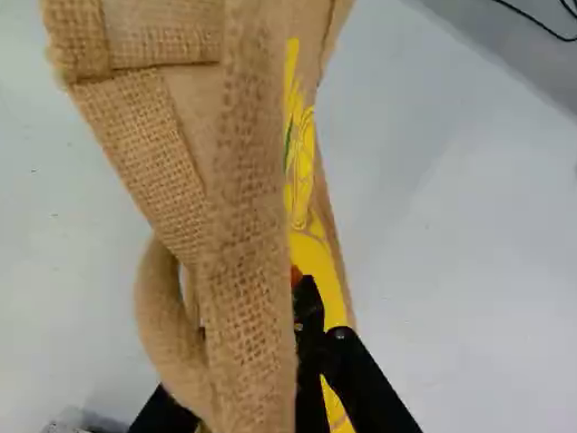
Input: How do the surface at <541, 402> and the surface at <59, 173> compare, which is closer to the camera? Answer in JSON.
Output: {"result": "surface at <59, 173>"}
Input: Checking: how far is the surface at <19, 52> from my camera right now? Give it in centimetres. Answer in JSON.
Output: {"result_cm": 49}
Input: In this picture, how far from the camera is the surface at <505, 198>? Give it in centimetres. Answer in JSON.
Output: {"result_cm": 63}
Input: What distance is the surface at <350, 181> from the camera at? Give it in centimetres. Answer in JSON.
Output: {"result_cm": 59}
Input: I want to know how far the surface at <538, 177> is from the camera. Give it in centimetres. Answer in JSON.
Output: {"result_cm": 64}
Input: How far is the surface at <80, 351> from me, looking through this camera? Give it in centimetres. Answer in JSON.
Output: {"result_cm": 56}
